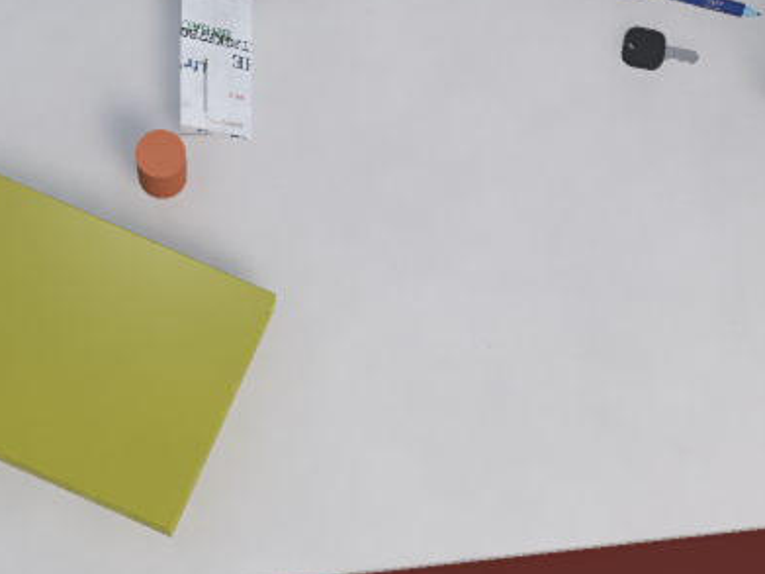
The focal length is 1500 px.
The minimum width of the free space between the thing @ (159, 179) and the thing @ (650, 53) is 289 mm.
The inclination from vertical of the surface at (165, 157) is 90 deg.
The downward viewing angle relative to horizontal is 74 deg.
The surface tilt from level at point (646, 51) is 0 deg.
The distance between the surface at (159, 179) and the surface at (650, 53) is 328 mm.
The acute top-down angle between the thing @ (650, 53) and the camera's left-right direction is 10 deg.
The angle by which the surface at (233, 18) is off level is 28 deg.
